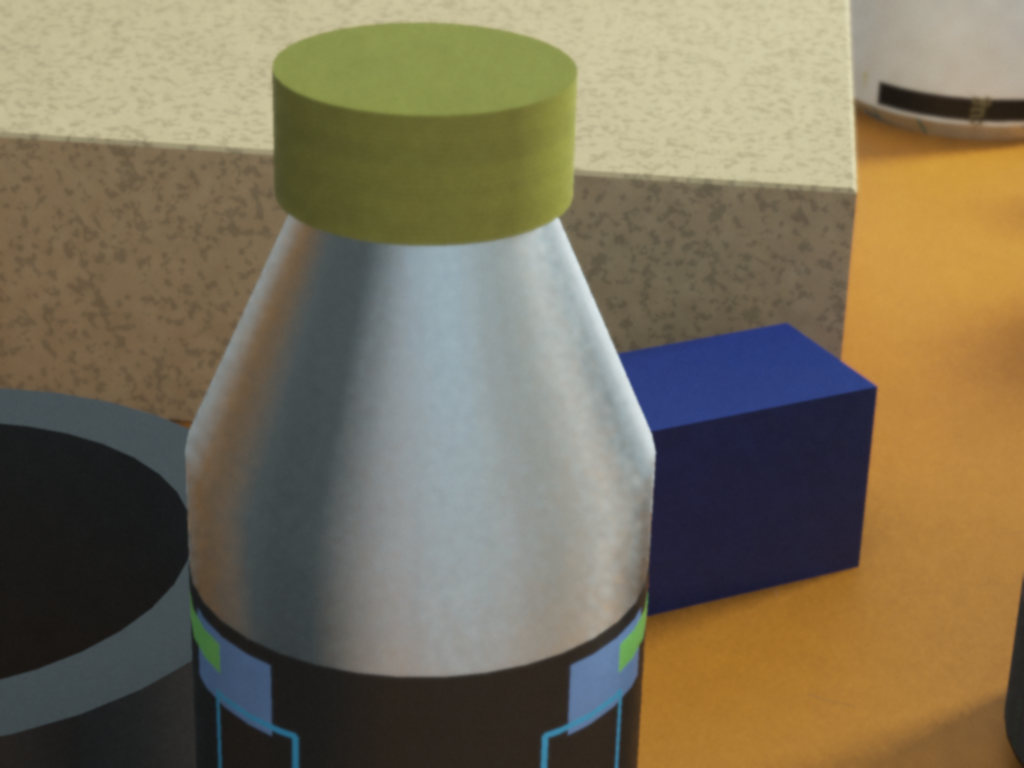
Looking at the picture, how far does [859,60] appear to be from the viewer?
63.2 centimetres

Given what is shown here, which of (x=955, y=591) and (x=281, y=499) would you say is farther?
(x=955, y=591)

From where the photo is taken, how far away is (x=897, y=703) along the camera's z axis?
0.374 m

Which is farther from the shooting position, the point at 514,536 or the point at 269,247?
the point at 269,247

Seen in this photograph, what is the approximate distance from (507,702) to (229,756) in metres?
0.032

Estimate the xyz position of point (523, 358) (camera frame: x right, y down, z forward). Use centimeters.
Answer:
(0.1, -0.2, 22.5)

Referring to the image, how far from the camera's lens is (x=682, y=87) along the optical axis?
47.2 cm

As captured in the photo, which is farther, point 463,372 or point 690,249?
point 690,249

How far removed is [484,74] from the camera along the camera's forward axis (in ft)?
0.740

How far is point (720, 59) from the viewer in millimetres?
490

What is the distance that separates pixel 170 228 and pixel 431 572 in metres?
0.229

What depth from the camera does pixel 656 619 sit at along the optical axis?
39.6cm

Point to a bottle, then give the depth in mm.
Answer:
[420,434], 223 mm

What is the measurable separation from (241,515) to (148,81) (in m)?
0.253

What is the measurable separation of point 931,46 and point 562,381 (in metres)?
0.409

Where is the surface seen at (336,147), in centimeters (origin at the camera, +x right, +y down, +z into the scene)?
(-1.7, -2.2, 21.8)

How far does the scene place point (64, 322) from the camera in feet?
1.482

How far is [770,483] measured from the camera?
0.397 m
